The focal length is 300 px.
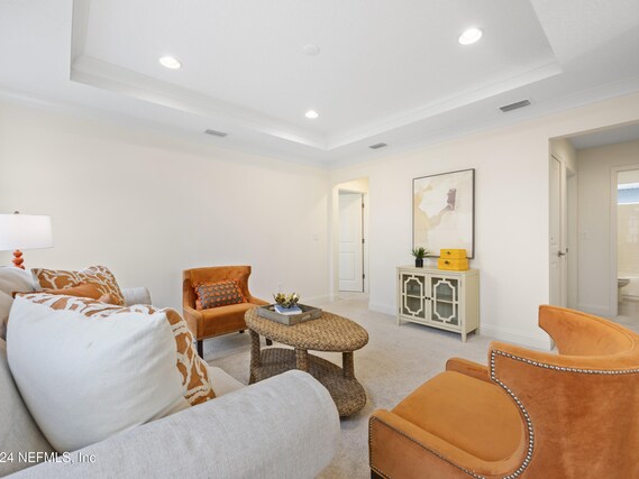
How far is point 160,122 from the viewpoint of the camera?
11.7 feet

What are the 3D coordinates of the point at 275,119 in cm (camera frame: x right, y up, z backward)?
(-55, 153, -387)

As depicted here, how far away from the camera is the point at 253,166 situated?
4459mm

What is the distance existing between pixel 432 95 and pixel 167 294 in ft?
12.4

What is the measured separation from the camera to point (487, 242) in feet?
11.3

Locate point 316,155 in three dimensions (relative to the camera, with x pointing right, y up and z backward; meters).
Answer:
(-0.04, 1.35, -4.85)

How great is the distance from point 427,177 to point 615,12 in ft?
7.73

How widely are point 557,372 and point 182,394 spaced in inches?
38.0

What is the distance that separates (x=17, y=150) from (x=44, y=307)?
302cm

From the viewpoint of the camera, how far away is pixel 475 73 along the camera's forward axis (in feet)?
8.81

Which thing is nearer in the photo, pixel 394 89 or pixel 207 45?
pixel 207 45

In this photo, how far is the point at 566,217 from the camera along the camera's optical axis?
13.2 ft

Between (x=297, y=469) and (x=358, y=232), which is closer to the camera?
(x=297, y=469)

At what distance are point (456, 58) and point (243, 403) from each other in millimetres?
2898

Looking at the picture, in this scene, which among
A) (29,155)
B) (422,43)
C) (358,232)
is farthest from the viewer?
(358,232)

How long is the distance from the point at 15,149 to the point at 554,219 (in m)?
5.46

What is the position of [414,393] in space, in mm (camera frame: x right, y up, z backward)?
(427, -683, -1318)

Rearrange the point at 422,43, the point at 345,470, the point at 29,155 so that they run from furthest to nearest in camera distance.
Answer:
the point at 29,155, the point at 422,43, the point at 345,470

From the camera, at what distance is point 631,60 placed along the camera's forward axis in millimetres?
2169

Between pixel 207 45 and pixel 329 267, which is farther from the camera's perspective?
pixel 329 267

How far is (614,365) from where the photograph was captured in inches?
26.8

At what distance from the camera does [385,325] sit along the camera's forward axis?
3905 millimetres

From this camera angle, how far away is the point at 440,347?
3.12 metres
